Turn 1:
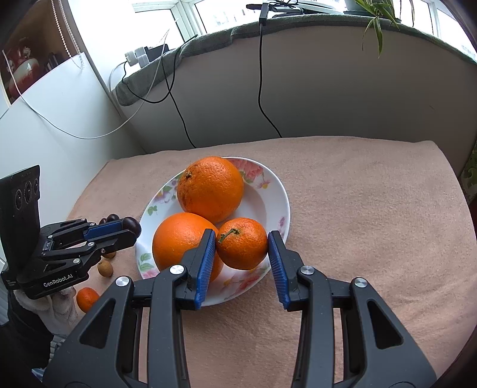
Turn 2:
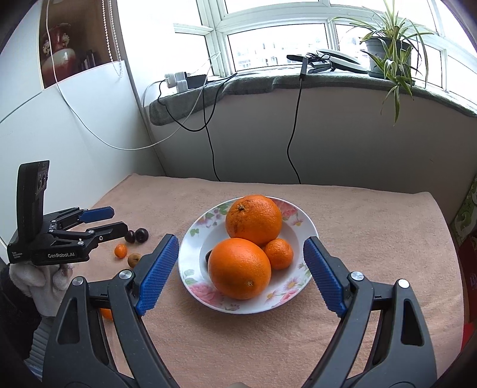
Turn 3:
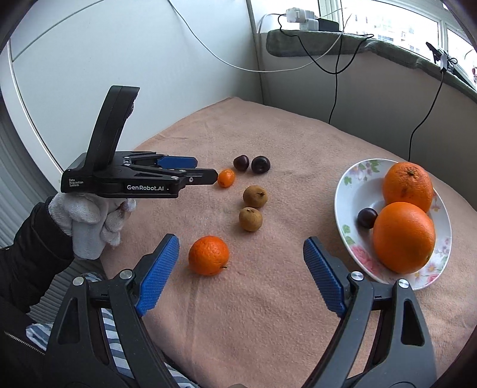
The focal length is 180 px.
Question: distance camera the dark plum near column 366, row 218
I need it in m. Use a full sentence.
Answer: The distance between the camera and the dark plum near column 366, row 218 comes out to 0.160 meters.

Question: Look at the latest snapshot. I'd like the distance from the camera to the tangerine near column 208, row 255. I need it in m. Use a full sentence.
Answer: Measured from the camera, the tangerine near column 208, row 255 is 0.154 meters away.

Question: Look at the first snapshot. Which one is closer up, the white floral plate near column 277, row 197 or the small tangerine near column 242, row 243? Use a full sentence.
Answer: The nearer to the camera, of the white floral plate near column 277, row 197 and the small tangerine near column 242, row 243, is the small tangerine.

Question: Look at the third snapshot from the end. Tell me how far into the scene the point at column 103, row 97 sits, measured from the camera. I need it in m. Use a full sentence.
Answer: The picture puts the point at column 103, row 97 at a depth of 0.433 meters.

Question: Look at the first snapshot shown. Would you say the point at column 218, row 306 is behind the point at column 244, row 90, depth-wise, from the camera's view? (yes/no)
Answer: no

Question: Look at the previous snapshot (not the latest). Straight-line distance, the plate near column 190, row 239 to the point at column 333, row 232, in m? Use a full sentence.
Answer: In the real scene, the plate near column 190, row 239 and the point at column 333, row 232 are separated by 0.206 meters, point to point.

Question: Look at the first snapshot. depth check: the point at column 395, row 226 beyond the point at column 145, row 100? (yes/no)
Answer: no

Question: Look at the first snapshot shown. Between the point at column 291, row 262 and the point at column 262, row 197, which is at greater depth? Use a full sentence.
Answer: Of the point at column 291, row 262 and the point at column 262, row 197, the one sitting further away is the point at column 262, row 197.

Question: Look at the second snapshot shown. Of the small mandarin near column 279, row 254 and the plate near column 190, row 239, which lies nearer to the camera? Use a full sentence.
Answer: Of the small mandarin near column 279, row 254 and the plate near column 190, row 239, the lower depth value goes to the small mandarin.

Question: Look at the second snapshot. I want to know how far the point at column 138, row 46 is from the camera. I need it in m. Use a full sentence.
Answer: From where the picture was taken, the point at column 138, row 46 is about 0.441 meters away.

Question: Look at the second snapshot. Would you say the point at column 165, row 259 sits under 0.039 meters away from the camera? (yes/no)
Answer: no

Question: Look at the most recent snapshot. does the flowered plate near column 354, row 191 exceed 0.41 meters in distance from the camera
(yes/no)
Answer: no

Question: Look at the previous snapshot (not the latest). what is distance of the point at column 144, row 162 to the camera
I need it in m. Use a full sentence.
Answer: The distance between the camera and the point at column 144, row 162 comes out to 0.599 meters.

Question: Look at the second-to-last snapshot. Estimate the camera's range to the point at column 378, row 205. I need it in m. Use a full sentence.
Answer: The z-distance from the camera to the point at column 378, row 205 is 0.246 meters.

